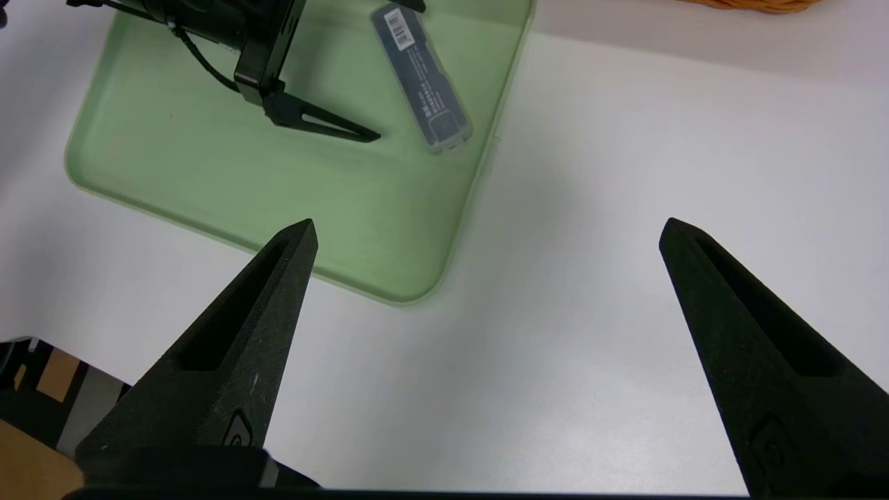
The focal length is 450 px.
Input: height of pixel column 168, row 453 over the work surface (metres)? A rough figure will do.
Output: approximately 0.27 m
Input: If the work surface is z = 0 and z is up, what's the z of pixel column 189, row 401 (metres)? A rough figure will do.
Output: approximately 0.26 m
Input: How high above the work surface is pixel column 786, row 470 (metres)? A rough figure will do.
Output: approximately 0.23 m
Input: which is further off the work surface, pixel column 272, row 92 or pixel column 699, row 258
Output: pixel column 699, row 258
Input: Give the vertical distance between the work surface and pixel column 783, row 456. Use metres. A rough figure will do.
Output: approximately 0.23 m
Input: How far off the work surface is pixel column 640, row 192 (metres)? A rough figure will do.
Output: approximately 0.00 m
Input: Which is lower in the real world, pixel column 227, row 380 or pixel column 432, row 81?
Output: pixel column 432, row 81
